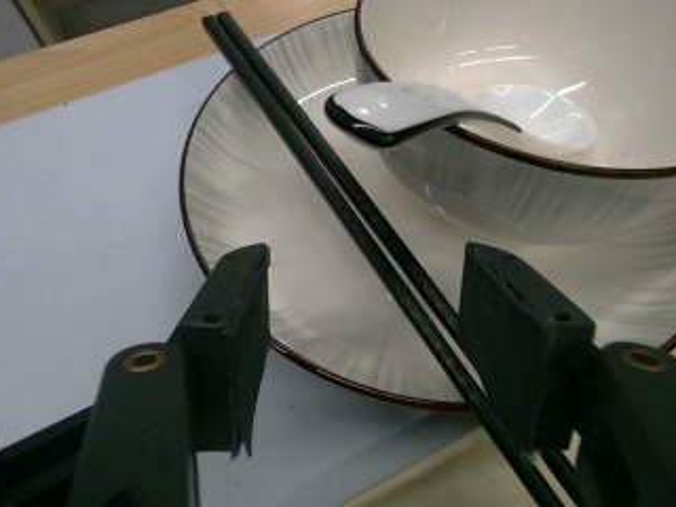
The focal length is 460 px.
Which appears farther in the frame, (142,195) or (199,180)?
(142,195)

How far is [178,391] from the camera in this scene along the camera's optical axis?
0.203 ft

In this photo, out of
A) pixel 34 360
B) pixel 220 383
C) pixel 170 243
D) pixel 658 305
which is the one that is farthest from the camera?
pixel 170 243

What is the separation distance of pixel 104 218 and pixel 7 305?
4.8 centimetres

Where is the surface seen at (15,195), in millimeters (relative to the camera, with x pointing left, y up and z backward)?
(142, 26, -195)

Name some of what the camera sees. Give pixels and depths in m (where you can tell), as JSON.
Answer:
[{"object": "plate", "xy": [294, 277], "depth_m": 0.160}, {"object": "chopsticks", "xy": [368, 224]}]

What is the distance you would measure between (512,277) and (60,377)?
0.147 m

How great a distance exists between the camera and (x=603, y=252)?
0.159 m

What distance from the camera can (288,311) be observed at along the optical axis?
15.0 centimetres

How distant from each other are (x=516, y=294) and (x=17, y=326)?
0.170 metres

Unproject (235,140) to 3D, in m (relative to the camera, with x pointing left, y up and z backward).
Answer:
(0.041, 0.045, -0.180)

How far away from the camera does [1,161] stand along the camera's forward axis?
0.675 feet

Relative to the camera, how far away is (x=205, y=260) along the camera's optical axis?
0.449 feet

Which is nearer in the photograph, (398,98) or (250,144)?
(398,98)

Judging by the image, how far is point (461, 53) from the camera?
6.48 inches

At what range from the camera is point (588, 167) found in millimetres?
100

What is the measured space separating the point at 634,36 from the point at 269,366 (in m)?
0.164

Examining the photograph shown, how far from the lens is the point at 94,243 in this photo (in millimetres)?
180
